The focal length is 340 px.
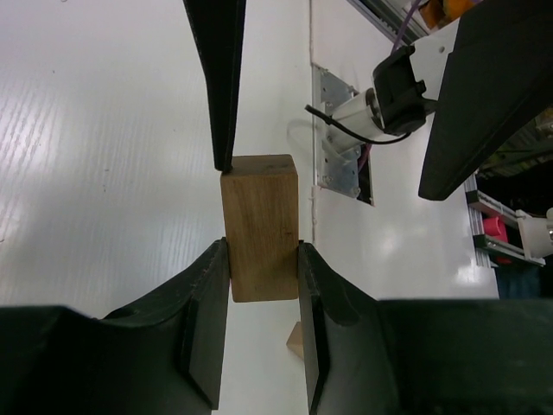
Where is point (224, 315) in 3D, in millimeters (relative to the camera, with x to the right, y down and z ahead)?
(-21, 40, 126)

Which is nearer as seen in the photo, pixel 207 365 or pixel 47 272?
pixel 207 365

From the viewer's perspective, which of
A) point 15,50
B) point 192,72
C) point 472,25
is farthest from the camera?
point 192,72

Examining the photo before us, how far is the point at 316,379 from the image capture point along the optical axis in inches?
3.38

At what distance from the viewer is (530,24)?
0.336 ft

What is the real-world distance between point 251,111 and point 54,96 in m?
0.211

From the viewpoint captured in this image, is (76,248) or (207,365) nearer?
(207,365)

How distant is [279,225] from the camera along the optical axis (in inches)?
5.43

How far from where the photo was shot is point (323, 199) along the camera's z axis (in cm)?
46.3

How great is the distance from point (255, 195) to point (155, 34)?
31.2cm

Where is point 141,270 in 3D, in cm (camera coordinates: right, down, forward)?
(-12.0, 5.4, 29.1)

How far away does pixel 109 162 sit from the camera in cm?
29.4

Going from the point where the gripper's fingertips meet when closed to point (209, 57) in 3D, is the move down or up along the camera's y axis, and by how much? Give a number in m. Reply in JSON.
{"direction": "up", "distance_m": 0.061}

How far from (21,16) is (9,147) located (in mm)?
115

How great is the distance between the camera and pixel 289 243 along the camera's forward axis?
14.2 centimetres

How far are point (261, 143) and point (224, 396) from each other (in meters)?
0.276

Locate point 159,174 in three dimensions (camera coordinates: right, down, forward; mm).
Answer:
(-115, -32, 322)

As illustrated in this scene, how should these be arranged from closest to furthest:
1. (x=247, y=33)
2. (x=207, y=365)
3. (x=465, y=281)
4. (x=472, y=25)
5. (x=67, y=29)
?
(x=207, y=365) < (x=472, y=25) < (x=67, y=29) < (x=247, y=33) < (x=465, y=281)

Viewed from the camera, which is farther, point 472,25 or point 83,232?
point 83,232

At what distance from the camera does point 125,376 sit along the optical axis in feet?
0.177

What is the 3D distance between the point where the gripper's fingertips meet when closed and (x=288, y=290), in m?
0.021

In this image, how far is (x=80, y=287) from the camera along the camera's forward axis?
25.9 centimetres

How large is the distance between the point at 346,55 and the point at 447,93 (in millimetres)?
510

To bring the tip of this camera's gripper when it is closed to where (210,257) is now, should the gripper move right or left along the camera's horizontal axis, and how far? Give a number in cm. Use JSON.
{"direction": "left", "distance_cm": 1.8}

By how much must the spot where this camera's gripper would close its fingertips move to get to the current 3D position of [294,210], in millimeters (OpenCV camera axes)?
(13, -17, -13)

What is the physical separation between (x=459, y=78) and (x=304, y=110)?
371mm

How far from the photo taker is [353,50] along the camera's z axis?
0.613 metres
